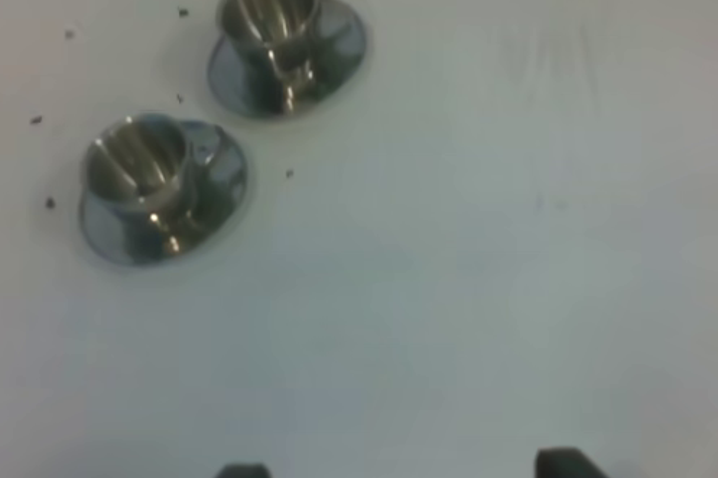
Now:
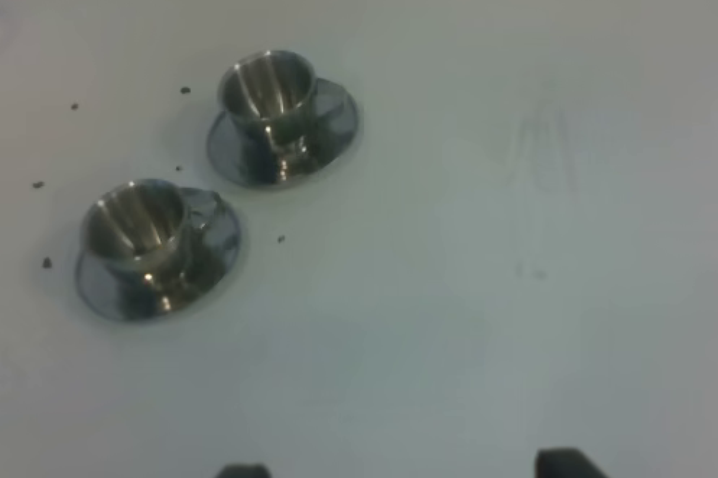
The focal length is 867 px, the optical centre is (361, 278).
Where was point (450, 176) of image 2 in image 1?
[465, 99]
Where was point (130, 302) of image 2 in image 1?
[137, 244]
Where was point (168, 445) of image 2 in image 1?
[182, 392]
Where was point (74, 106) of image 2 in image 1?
[68, 33]
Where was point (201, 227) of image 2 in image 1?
[206, 162]
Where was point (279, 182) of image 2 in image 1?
[285, 112]
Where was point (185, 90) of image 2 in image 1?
[183, 12]
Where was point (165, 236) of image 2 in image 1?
[168, 173]
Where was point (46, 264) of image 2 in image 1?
[49, 204]
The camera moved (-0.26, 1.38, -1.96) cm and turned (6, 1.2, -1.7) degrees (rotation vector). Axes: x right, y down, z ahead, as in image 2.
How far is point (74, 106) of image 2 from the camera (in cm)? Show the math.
In image 1: (68, 33)
Lens distortion: small
With the camera's turn undone = (68, 33) rotated by (-6, -1.2, 1.7) degrees = (61, 119)
Shift in x = 61 - 74 = -13 px
Pixels from centre = 61 - 361 = -300 px
Depth = (focal length * move right - pixels from centre * move ahead) / shift = (867 * (-0.26) - (-300) * (-1.96)) / (-13) = (-225.42 - 588) / (-13) = -813.42 / (-13) = 62.6 cm
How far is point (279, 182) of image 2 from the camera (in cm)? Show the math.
In image 1: (285, 112)
Lens distortion: small
With the camera's turn undone = (285, 112) rotated by (-6, -1.2, 1.7) degrees = (271, 202)
Shift in y = 202 - 182 = 20 px
Pixels from centre = 202 - 278 = -76 px
Depth = (focal length * move down - pixels from centre * move ahead) / shift = (867 * 1.38 - (-76) * (-1.96)) / 20 = (1196.46 - 148.96) / 20 = 1047.5 / 20 = 52.4 cm
